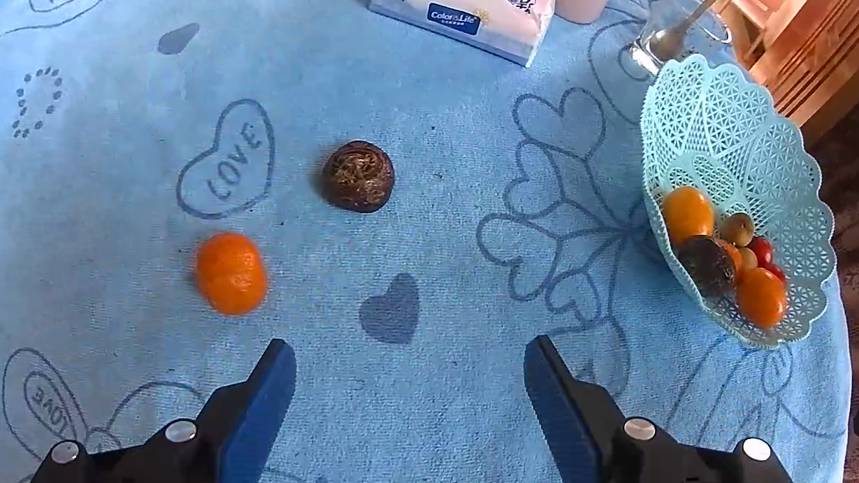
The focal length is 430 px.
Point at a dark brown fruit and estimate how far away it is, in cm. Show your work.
Pixel: (357, 177)
Edge pixels: (325, 165), (392, 186)
Apparent size = sqrt((392 - 325)**2 + (186 - 165)**2) = 70 px
True size ~ 3.8 cm
Distance from the camera = focal length * true size / apparent size = 430 * 3.8 / 70 = 23.3 cm
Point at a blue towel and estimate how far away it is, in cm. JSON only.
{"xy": [152, 82], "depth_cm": 24.5}
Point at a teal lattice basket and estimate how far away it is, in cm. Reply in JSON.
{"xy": [714, 133], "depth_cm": 28.3}
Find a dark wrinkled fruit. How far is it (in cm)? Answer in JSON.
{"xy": [706, 262], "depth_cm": 20.2}
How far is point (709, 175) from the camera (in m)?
0.279
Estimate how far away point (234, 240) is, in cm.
18.8
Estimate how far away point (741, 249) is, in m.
0.244
